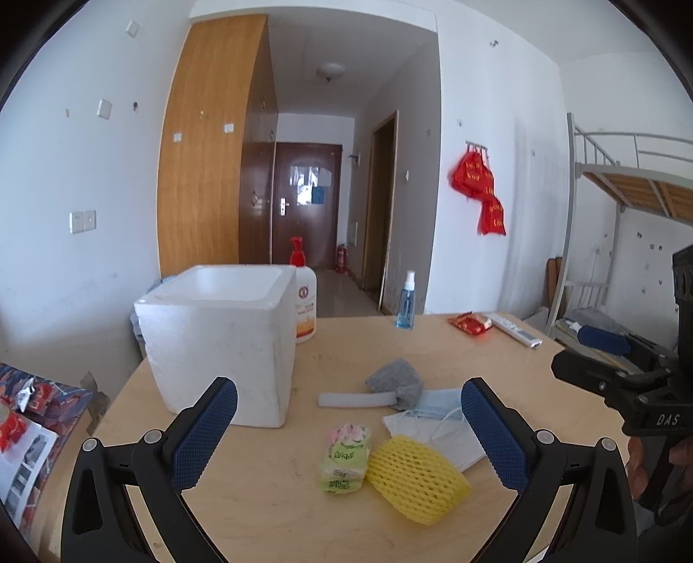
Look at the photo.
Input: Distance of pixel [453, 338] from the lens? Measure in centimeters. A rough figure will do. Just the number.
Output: 56
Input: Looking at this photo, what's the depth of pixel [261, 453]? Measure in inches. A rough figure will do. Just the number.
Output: 10
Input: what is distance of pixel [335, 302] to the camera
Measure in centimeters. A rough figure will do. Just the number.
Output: 292
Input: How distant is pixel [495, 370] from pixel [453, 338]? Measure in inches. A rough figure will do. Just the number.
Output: 5
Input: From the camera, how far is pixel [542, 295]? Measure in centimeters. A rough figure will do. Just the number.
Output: 213
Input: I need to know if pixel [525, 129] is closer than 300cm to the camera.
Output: Yes.
